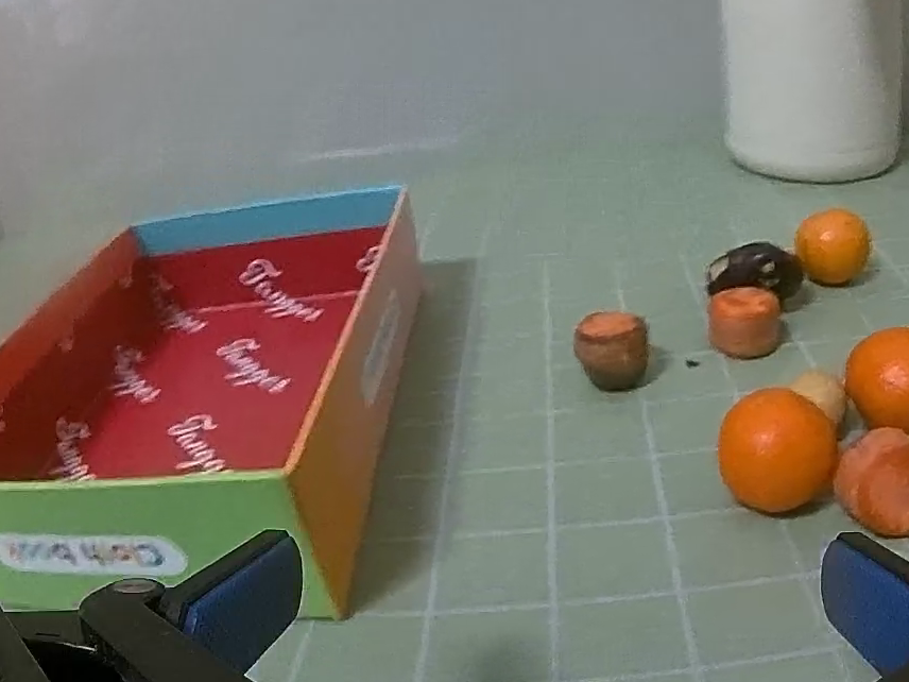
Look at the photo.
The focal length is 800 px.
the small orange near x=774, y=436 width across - 3.8 cm
